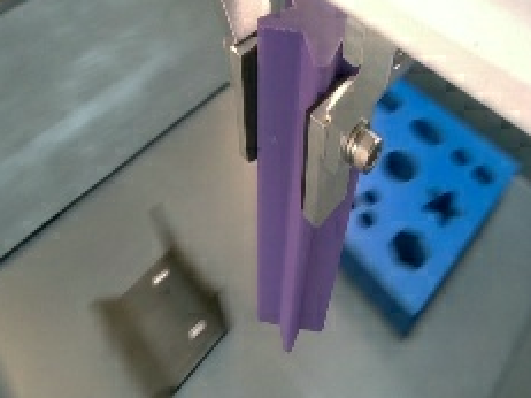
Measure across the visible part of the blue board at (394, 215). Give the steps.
Actual size ≈ 23.7 cm
Opposite edges: (352, 276), (461, 119)
Size in pixels = √((461 − 352)² + (276 − 119)²) = 191 px
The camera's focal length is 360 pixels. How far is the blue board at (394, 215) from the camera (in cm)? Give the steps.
Depth = focal length × actual size / size in pixels = 360 × 23.7 / 191 = 44.7 cm
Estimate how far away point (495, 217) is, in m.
0.486
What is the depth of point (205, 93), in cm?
60.2
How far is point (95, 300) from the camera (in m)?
0.452
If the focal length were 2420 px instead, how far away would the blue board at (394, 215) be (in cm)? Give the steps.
Depth = focal length × actual size / size in pixels = 2420 × 23.7 / 191 = 300.3 cm
